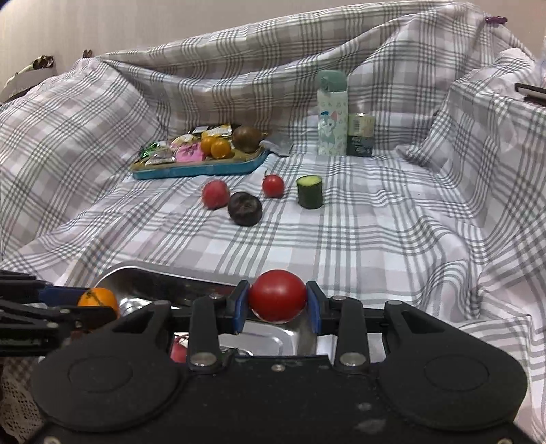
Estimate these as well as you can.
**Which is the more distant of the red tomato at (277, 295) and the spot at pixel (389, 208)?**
The spot at pixel (389, 208) is further.

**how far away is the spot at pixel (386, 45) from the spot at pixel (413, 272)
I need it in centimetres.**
approx 46.2 cm

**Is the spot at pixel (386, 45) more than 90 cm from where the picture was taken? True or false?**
False.

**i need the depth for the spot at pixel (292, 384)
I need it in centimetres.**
Approximately 4.9 cm.

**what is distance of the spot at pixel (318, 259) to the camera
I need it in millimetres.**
It's roughly 264 mm from the lens.

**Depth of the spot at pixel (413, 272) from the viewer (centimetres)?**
It's about 23.8 cm away.

